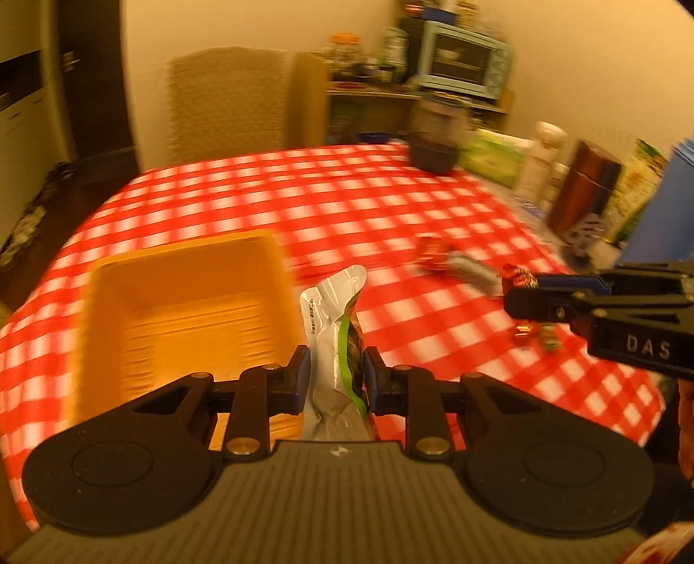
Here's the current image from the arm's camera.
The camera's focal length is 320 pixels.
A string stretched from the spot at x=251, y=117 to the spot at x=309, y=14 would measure 0.542 meters.
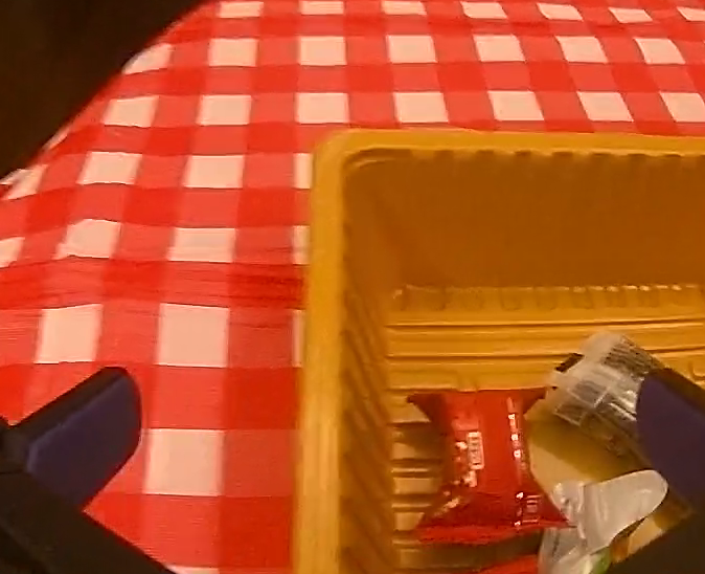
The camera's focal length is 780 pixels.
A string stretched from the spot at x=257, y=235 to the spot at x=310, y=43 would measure 0.168 meters.
